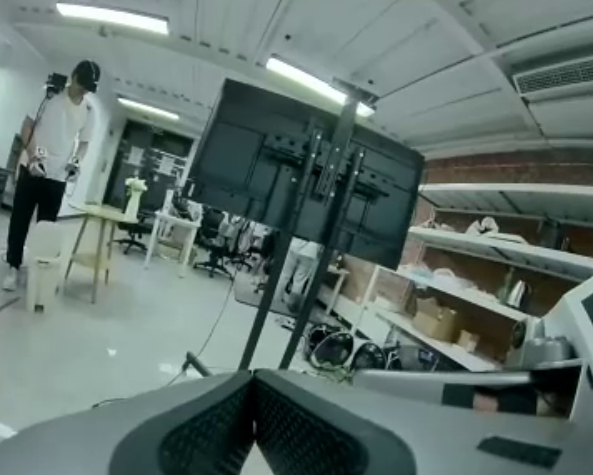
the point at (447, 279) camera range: 1.98 m
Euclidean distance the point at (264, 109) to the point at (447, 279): 1.87 m
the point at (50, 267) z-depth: 1.09 m
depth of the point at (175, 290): 2.54 m
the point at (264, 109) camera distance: 1.23 m
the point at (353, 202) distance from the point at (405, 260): 2.17 m
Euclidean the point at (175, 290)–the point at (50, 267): 1.52 m
